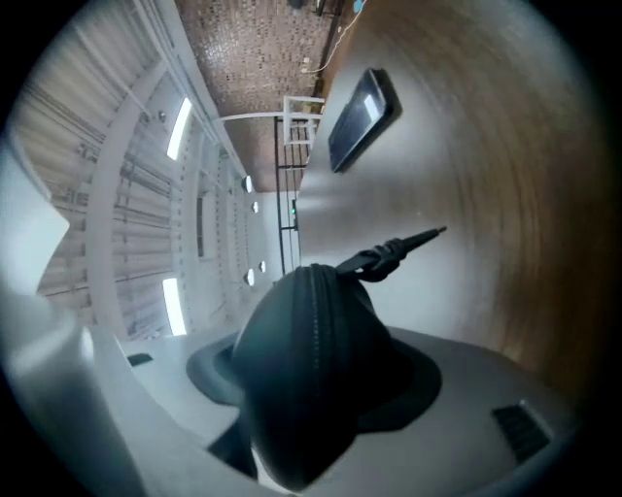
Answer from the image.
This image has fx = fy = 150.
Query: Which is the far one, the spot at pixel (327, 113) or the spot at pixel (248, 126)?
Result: The spot at pixel (248, 126)
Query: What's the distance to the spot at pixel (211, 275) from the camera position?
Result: About 3.74 metres
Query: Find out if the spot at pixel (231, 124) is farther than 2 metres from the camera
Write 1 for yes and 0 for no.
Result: 1
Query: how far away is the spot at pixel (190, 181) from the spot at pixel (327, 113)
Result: About 3.75 metres
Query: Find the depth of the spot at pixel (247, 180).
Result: About 4.49 metres
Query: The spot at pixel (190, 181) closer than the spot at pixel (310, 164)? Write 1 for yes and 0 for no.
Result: 0
